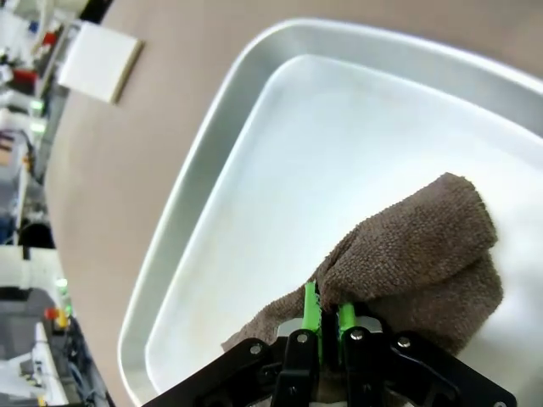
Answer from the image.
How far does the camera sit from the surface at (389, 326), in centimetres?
11.6 centimetres
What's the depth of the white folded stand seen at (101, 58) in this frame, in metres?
0.386 metres
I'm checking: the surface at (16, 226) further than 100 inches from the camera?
no
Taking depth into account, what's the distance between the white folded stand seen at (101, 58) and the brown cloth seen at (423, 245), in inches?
19.1 inches
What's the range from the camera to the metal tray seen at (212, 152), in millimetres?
229 millimetres
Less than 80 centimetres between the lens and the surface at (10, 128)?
no
